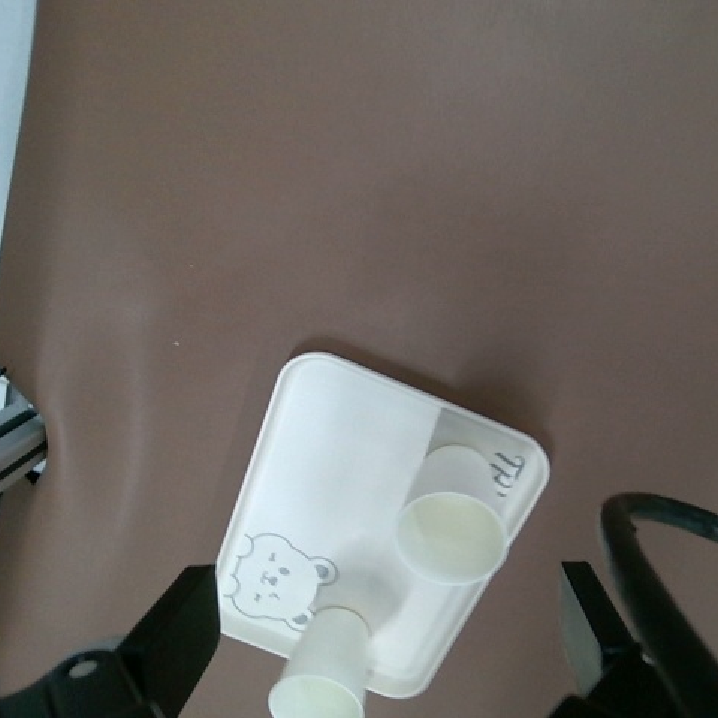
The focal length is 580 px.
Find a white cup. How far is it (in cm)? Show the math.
Position in the image: (322, 684)
Endpoints: (287, 661), (367, 665)
Apparent size = sqrt((367 - 287)^2 + (665 - 661)^2) = 80 px
Actual size: about 6.4 cm
Depth = focal length * actual size / apparent size = 580 * 6.4 / 80 = 46.4 cm
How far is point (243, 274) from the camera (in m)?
0.422
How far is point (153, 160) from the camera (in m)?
0.398
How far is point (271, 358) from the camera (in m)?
0.444
